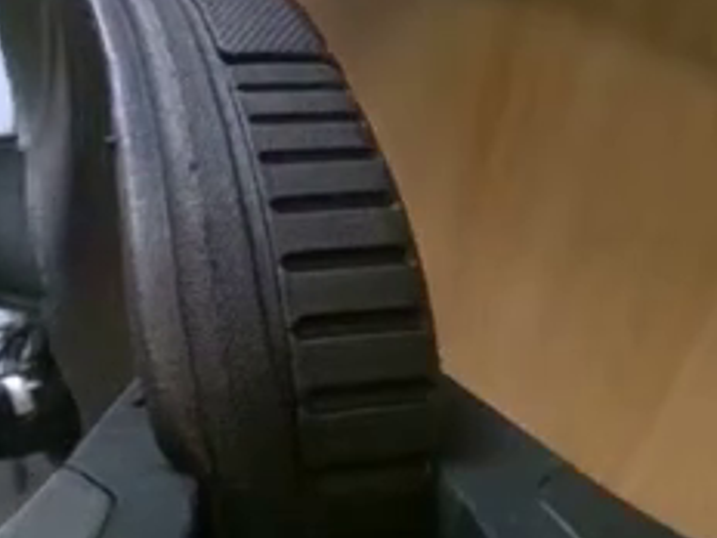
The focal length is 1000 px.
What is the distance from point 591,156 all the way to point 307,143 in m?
0.109

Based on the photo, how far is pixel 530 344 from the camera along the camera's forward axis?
200 millimetres

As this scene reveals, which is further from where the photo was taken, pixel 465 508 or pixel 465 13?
pixel 465 13

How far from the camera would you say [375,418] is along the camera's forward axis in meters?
0.078

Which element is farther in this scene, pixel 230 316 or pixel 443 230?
pixel 443 230

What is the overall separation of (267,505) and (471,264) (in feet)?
0.451

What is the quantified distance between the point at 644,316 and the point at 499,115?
0.047 metres

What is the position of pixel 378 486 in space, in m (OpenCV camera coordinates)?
(0.001, 0.016, 0.078)

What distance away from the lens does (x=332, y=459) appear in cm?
7.7

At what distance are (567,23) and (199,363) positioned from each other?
127 millimetres

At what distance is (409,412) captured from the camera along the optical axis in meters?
0.080

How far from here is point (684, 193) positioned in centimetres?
17.2

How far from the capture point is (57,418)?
31.23 inches

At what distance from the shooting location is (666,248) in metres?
0.176

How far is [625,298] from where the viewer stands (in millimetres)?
183

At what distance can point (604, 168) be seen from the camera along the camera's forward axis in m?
0.183

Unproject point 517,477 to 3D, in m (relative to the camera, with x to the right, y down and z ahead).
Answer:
(0.011, 0.015, 0.077)

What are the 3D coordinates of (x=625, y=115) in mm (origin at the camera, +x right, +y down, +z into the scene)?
(44, -26, 178)

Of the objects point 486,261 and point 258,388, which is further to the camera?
point 486,261

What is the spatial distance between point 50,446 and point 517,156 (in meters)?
0.684

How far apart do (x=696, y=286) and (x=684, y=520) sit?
39mm
